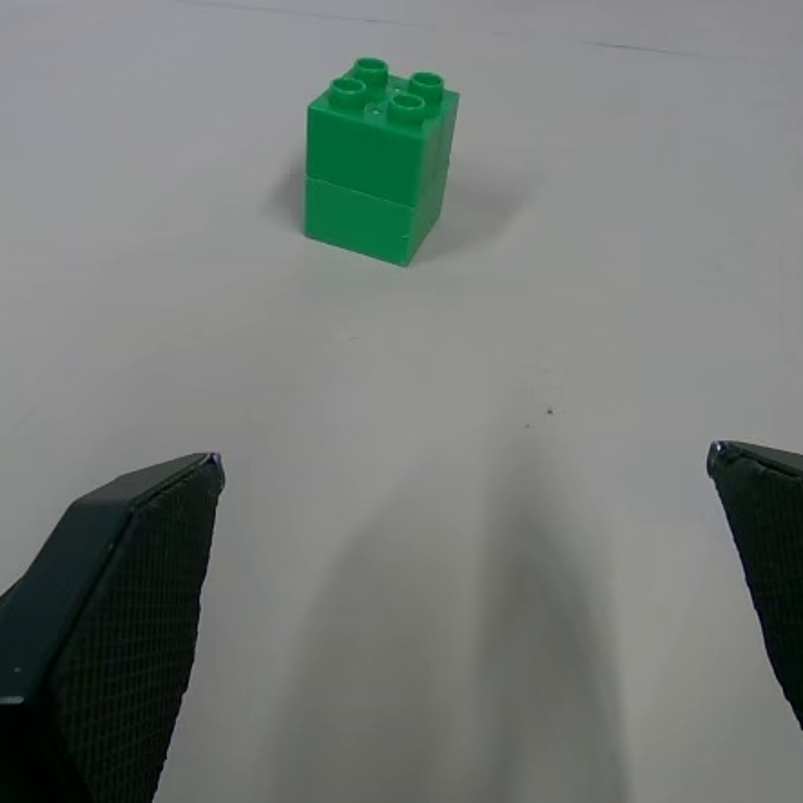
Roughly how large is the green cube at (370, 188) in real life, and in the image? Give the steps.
Physical size ≈ 5.1 cm
Opposite edges: (361, 255), (388, 68)
Apparent size = √((388 − 361)² + (255 − 68)²) = 189 px
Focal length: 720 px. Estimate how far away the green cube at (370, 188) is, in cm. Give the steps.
Depth = focal length × physical size ÷ apparent size = 720 × 5.1 ÷ 189 = 19.4 cm
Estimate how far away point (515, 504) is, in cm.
15.6
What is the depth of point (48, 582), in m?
0.064
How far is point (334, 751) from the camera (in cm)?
11.6
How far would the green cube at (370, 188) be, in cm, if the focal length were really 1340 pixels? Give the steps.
Depth = focal length × physical size ÷ apparent size = 1340 × 5.1 ÷ 189 = 36.2 cm
